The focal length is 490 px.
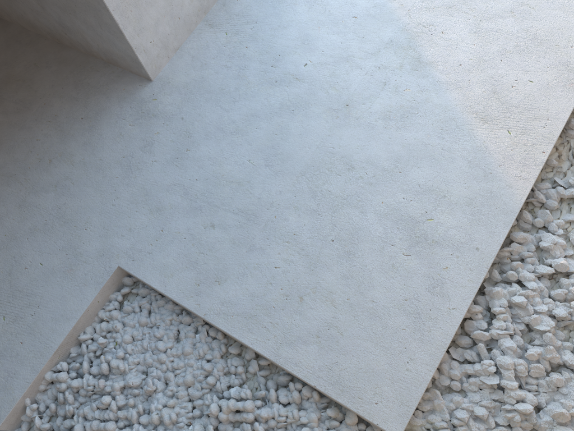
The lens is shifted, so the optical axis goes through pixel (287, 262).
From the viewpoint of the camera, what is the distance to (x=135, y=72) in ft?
7.41

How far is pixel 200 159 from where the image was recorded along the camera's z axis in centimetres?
203

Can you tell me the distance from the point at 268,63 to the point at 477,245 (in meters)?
1.19

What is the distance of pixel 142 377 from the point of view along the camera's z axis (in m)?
1.80

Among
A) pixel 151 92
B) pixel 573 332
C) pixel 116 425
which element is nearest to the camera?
pixel 573 332

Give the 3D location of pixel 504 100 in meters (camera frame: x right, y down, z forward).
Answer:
(0.82, -0.61, 1.87)

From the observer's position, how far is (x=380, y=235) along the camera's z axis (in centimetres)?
175

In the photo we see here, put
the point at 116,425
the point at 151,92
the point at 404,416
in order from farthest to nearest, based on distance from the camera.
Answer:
the point at 151,92, the point at 116,425, the point at 404,416

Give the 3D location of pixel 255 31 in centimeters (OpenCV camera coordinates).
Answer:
(-14, -105, 225)

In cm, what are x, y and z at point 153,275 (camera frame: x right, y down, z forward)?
(-50, 5, 186)

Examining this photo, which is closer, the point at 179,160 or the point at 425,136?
the point at 425,136

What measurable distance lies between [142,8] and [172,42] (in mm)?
240

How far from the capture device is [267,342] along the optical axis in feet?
5.52

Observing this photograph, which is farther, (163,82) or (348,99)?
(163,82)

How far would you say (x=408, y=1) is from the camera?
2.14 meters

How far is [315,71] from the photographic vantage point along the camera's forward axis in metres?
2.09

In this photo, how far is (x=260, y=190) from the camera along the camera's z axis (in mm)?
1917

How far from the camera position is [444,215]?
1.74 m

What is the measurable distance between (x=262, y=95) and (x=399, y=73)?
0.57 metres

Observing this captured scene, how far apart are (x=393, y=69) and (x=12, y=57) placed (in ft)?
6.22

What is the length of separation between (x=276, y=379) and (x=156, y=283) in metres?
0.57

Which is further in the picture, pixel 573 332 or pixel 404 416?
pixel 573 332

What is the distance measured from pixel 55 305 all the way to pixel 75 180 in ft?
1.82
